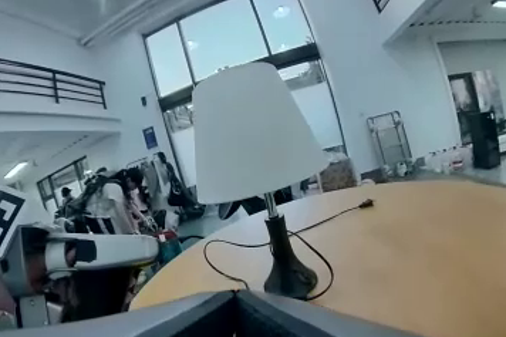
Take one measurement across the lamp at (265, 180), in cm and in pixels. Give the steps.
Physical size ≈ 14.3 cm
Opposite edges: (198, 184), (307, 178)
Size in the image = √((307 − 198)² + (184 − 178)²) = 109 px
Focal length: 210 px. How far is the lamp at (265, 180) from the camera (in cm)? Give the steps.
Depth = focal length × physical size / size in the image = 210 × 14.3 / 109 = 27.6 cm
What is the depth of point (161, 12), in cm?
345.8
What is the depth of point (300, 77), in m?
3.594
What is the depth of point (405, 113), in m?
2.972
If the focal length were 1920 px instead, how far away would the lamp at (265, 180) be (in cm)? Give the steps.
Depth = focal length × physical size / size in the image = 1920 × 14.3 / 109 = 251.9 cm
